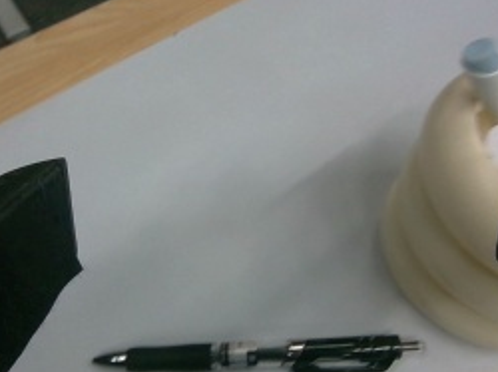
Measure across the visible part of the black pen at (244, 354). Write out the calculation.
Physical size ≈ 13.6 cm
Opposite edges: (102, 354), (401, 354)
Size in the image = 401 - 102 = 299 px
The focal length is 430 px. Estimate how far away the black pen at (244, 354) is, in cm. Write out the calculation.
Depth = focal length · physical size / size in the image = 430 · 13.6 / 299 = 19.6 cm
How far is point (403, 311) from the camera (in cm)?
21.1
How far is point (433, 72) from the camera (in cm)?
30.0
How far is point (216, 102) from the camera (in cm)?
28.7
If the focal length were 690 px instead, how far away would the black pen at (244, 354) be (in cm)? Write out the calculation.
Depth = focal length · physical size / size in the image = 690 · 13.6 / 299 = 31.4 cm
